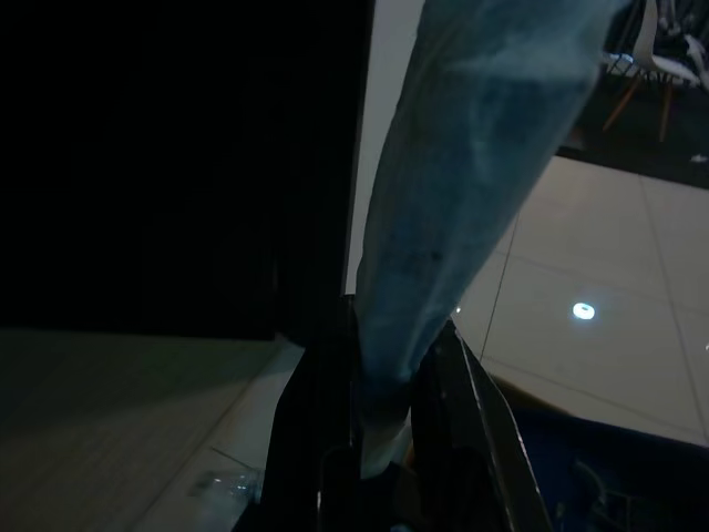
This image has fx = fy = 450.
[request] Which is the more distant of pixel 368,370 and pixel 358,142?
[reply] pixel 358,142
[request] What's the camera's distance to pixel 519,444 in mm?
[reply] 67
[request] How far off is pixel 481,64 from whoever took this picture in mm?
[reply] 65
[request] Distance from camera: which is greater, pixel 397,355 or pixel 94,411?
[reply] pixel 94,411
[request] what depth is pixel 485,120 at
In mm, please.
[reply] 70
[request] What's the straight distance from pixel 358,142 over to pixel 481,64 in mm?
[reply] 745
